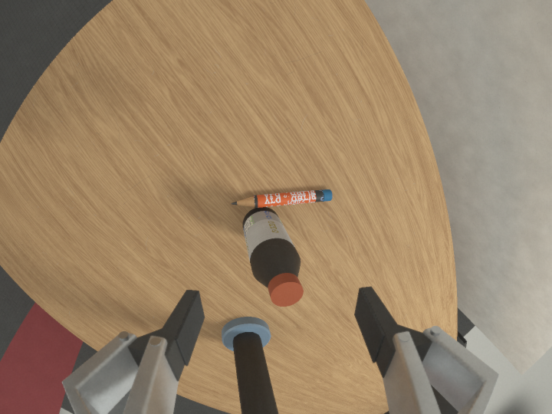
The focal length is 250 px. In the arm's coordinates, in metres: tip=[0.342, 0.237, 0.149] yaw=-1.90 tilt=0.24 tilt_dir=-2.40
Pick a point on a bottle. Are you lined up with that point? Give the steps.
Bottle: pixel (273, 256)
Where the gripper would land: (241, 181)
Offset right in the picture ~ 0.017 m
Offset up in the picture ~ -0.042 m
Picture right, in the arm's axes = (cos(yaw), sin(yaw)) = (cos(-1.90), sin(-1.90)) = (-0.323, -0.946)
Picture up, in the arm's axes = (-sin(yaw), cos(yaw)) = (0.946, -0.323)
Move = offset right * picture right + offset up * picture up = 0.017 * (-0.323, -0.946) + (-0.042) * (0.946, -0.323) = (-0.045, -0.003) m
Target = tip + move = (0.342, 0.237) + (-0.045, -0.003) = (0.297, 0.234) m
Distance to move = sqrt((-0.045)**2 + (-0.003)**2) = 0.045 m
Lined up (within 0.02 m)? 0.045 >= 0.02, so no
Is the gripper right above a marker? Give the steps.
Marker: pixel (286, 198)
Where the gripper would land: (241, 181)
Offset right in the picture ~ 0.054 m
Offset up in the picture ~ -0.023 m
Picture right, in the arm's axes = (cos(yaw), sin(yaw)) = (cos(-1.90), sin(-1.90)) = (-0.323, -0.946)
Picture up, in the arm's axes = (-sin(yaw), cos(yaw)) = (0.946, -0.323)
Move = offset right * picture right + offset up * picture up = 0.054 * (-0.323, -0.946) + (-0.023) * (0.946, -0.323) = (-0.039, -0.044) m
Target = tip + move = (0.342, 0.237) + (-0.039, -0.044) = (0.303, 0.193) m
Distance to move = sqrt((-0.039)**2 + (-0.044)**2) = 0.059 m
Lined up (within 0.02 m)? 0.059 >= 0.02, so no
